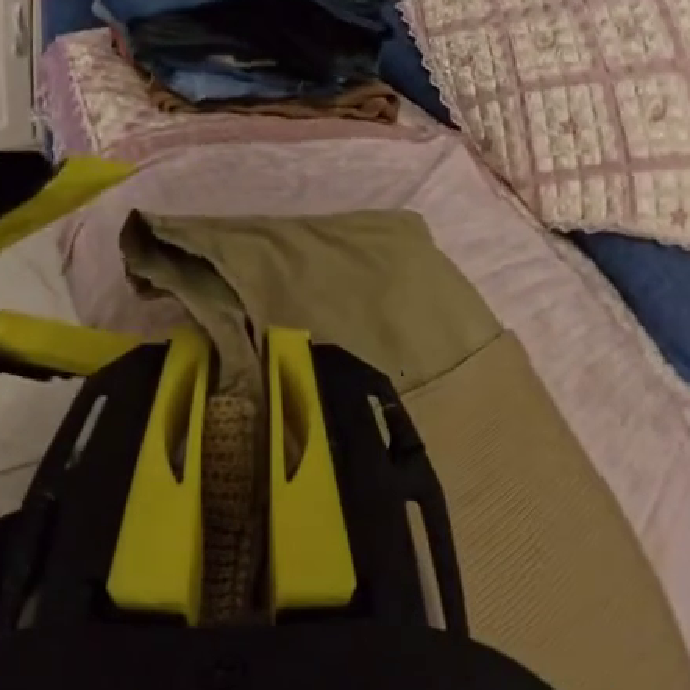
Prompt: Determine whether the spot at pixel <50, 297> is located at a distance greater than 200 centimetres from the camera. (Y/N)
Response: N

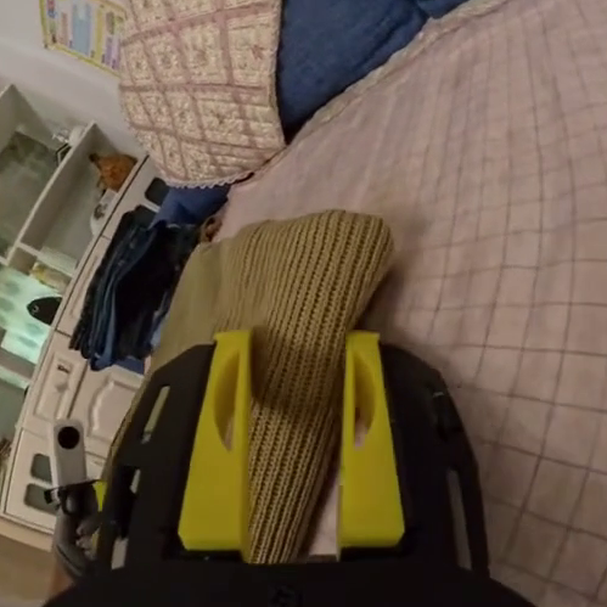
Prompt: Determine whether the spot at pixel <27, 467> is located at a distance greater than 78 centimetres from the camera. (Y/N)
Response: Y

